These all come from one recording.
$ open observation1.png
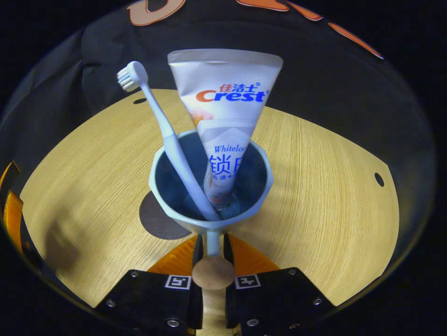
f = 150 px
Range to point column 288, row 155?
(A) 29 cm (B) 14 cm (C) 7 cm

A

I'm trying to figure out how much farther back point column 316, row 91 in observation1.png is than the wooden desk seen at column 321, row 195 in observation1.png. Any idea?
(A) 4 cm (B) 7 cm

B

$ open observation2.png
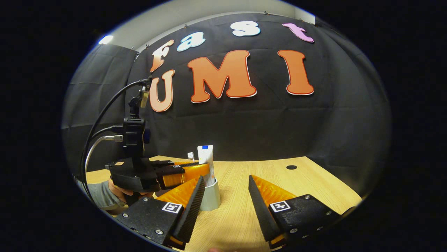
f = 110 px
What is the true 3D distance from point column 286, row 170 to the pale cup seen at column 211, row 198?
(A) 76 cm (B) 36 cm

B

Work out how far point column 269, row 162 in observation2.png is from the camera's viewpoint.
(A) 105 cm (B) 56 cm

B

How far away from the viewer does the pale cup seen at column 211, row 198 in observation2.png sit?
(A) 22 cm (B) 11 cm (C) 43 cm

A

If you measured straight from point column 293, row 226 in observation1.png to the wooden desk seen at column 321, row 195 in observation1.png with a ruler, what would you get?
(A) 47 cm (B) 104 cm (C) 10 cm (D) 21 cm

C

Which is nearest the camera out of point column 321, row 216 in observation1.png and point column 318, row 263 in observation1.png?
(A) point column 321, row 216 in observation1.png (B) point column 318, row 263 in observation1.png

B

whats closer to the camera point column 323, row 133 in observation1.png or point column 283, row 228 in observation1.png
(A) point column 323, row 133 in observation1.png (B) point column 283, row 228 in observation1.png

B

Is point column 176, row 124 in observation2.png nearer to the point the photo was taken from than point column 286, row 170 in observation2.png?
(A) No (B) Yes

A

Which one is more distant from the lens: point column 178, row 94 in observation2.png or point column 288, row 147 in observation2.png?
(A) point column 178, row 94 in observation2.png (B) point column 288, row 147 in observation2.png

A

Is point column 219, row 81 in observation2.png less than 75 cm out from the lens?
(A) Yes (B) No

A

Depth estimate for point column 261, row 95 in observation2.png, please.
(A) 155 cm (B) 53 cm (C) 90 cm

B

